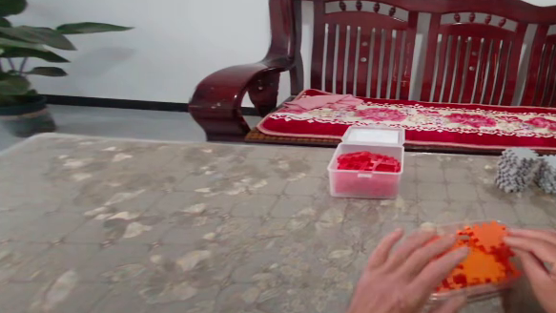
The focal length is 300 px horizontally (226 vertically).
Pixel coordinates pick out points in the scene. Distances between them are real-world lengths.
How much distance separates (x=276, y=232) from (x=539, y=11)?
1.422 m

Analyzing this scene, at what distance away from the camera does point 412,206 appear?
49.8cm

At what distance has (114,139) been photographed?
33.98 inches

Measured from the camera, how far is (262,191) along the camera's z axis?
1.979 ft

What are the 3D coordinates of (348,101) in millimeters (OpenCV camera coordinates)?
(262, -299, 1290)

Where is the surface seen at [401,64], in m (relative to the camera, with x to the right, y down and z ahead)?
(0.482, -0.526, 1.214)

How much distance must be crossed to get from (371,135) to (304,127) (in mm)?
467

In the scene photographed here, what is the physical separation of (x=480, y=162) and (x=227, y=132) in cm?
74.9

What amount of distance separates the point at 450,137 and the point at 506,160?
39.6 centimetres

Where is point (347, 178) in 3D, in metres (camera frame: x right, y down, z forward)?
(0.104, 0.052, 0.514)

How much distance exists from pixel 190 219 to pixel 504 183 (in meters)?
0.516

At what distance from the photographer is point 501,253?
338 millimetres

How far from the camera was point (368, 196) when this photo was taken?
536 mm

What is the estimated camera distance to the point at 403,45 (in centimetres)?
117.5

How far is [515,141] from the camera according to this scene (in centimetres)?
79.5

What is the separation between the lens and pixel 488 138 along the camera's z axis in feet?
2.681

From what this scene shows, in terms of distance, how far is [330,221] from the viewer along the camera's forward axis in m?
0.513
